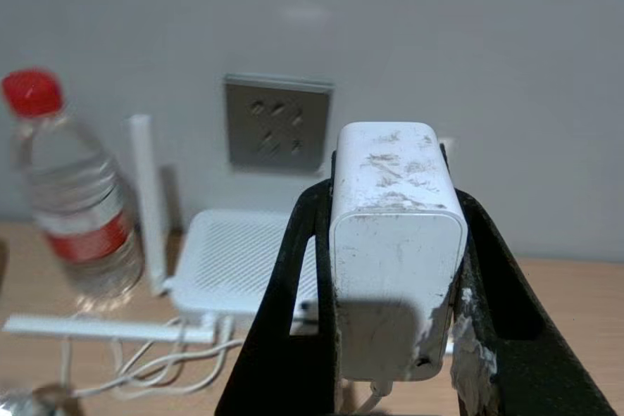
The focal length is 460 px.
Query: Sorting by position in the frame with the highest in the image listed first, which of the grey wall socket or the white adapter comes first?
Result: the grey wall socket
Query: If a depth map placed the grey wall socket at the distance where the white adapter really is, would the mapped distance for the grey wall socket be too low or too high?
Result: too low
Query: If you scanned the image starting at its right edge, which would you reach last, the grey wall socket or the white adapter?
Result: the grey wall socket
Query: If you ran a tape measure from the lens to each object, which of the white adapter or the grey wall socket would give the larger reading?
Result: the grey wall socket
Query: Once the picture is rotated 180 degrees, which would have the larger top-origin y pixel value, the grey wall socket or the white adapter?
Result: the grey wall socket
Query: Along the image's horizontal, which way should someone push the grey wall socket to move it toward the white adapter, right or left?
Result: right
